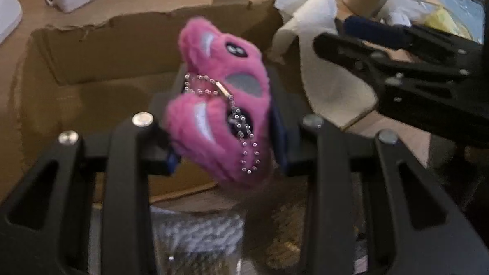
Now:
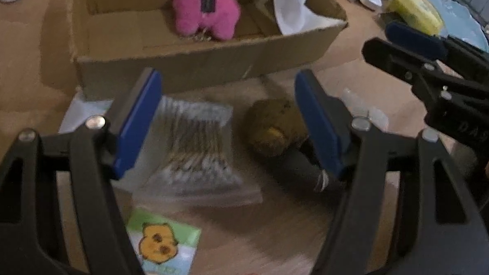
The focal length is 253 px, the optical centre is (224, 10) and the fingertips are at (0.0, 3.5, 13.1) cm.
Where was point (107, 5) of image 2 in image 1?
[78, 74]
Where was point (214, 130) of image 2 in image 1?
[219, 259]
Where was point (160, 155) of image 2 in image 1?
out of view
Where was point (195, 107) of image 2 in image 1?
[194, 233]
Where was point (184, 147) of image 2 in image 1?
out of view
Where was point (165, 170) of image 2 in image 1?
out of view
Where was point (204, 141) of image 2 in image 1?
[207, 270]
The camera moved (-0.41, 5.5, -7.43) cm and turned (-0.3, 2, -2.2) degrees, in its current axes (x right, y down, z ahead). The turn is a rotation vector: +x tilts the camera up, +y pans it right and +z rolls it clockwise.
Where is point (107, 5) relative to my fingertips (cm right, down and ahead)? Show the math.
In image 1: (78, 74)
Lens distortion: too large to triangulate
Depth ≈ 25.4 cm
Right of the camera ≈ -12.8 cm
Down from the camera ≈ -0.6 cm
Offset = (right, down, depth) - fingertips = (-12.8, -0.6, 25.4) - (0.0, 3.5, 13.1) = (-12.8, -4.1, 12.3) cm
Between the fingers? no
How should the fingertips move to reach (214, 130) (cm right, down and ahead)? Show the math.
In image 1: (219, 259)
Lens distortion: too large to triangulate
Depth ≈ 16.3 cm
Right of the camera ≈ -0.7 cm
Down from the camera ≈ 8.4 cm
Offset = (right, down, depth) - fingertips = (-0.7, 8.4, 16.3) - (0.0, 3.5, 13.1) = (-0.7, 4.9, 3.2) cm
Between the fingers? no
